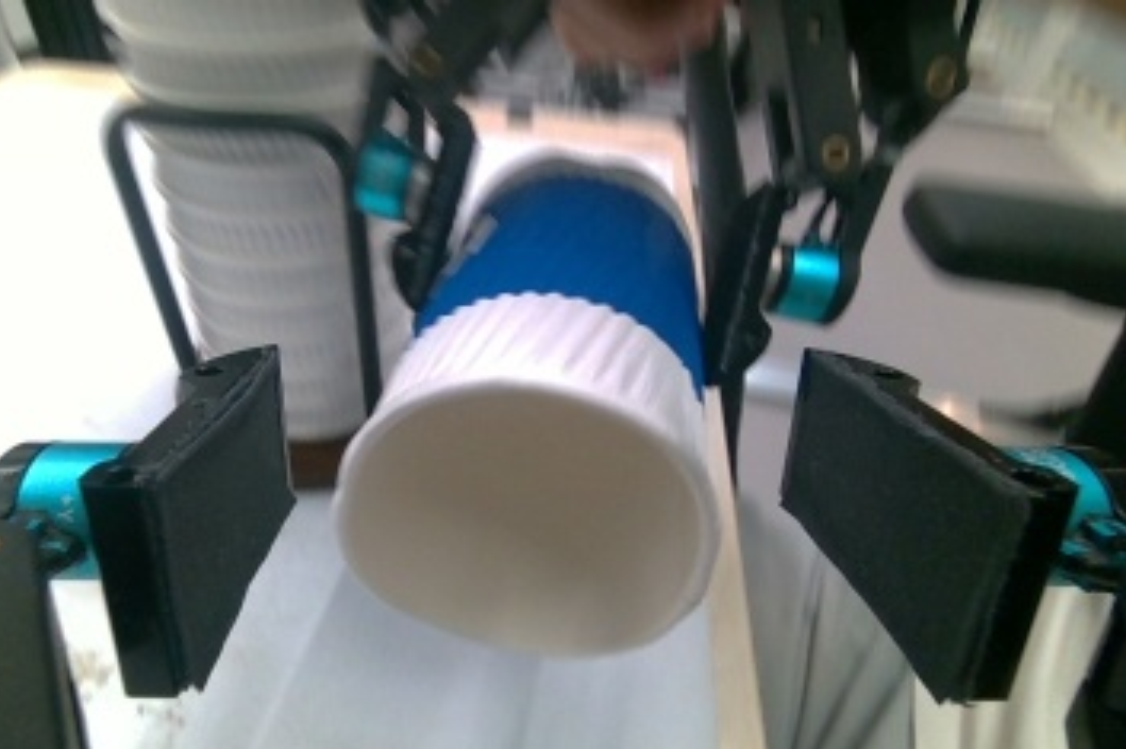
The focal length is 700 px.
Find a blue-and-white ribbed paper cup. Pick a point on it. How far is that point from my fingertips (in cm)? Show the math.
Where the fingertips would meet: pixel (534, 427), depth ≈ 11.4 cm
Blue-and-white ribbed paper cup: pixel (527, 521), depth ≈ 11.1 cm
Forward = object depth - fingertip depth = 11.1 - 11.4 = -0.3 cm
Right of the fingertips ≈ -0.1 cm
Down from the fingertips ≈ 1.5 cm
Distance = √(forward² + right² + down²) = √((-0.3)² + (-0.1)² + 1.5²) = 1.5 cm
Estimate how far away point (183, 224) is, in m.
0.197
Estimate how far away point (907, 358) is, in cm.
108.3
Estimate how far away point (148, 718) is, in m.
0.184
